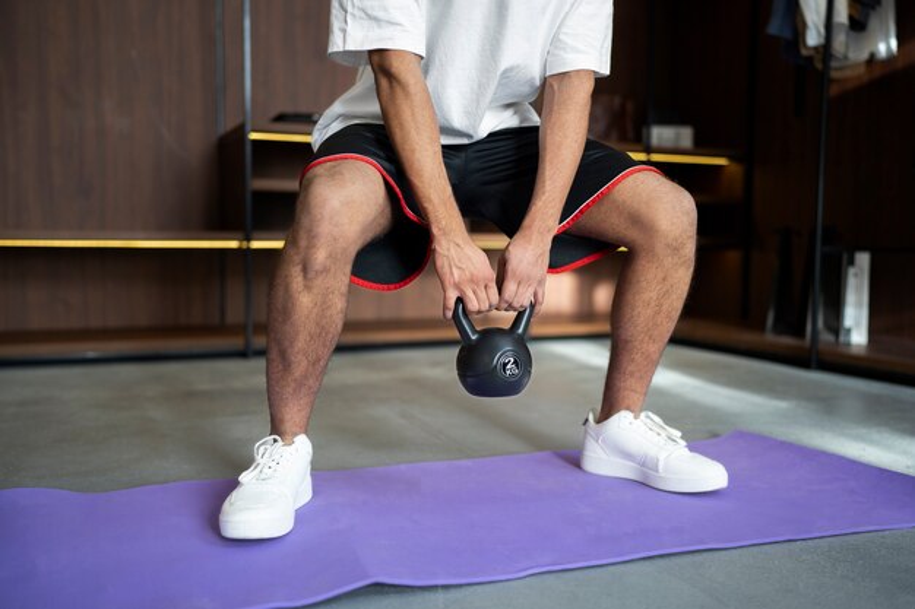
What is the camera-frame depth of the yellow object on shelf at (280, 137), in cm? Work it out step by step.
Edges: (249, 135), (311, 139)
Physical span parallel to the image plane ≈ 22.7 cm
Span in pixels = sqrt((311 - 249)^2 + (139 - 135)^2) = 62 px
Focal length ≈ 850 px
Depth = focal length * physical span / span in pixels = 850 * 22.7 / 62 = 311.2 cm
